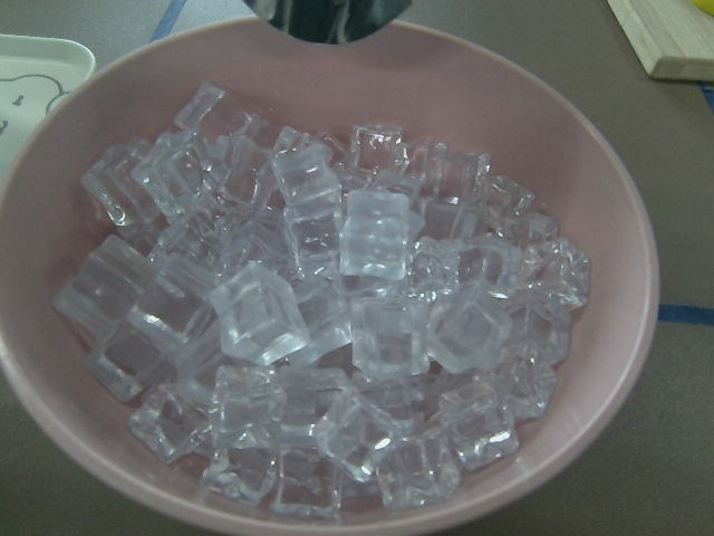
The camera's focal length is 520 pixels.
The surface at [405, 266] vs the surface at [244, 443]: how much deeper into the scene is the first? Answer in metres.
0.032

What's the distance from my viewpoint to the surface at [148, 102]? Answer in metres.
0.202

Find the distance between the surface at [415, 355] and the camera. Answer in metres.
0.175

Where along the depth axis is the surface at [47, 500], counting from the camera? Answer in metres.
0.193

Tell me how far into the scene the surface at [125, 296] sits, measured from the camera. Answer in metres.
0.172

